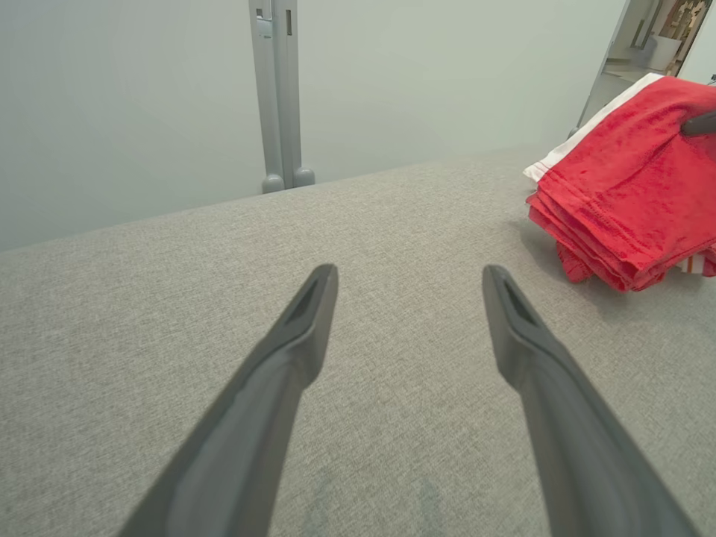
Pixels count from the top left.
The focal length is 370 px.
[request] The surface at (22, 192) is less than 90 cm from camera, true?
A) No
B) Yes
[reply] B
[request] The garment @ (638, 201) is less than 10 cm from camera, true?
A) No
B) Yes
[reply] A
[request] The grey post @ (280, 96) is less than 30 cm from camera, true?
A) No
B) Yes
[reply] A
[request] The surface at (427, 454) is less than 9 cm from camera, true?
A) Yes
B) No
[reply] B
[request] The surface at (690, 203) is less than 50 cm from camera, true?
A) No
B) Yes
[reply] B
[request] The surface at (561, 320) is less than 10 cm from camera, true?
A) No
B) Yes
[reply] A
